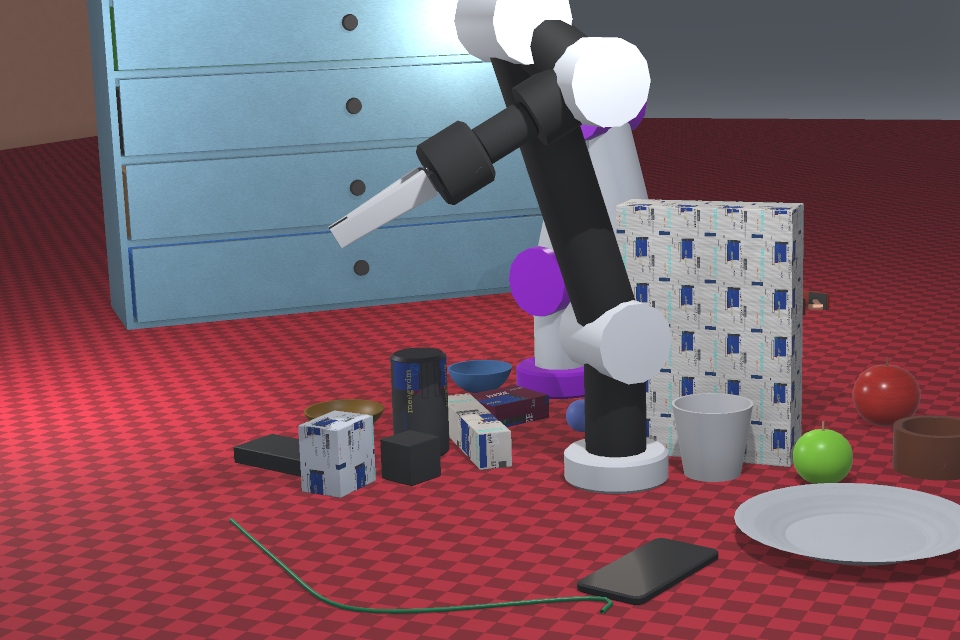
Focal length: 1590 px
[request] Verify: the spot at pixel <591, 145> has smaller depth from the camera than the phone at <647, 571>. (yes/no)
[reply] No.
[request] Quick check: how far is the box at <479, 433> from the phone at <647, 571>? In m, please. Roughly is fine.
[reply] 0.4 metres.
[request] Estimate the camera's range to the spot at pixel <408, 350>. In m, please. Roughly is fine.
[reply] 1.9 metres.
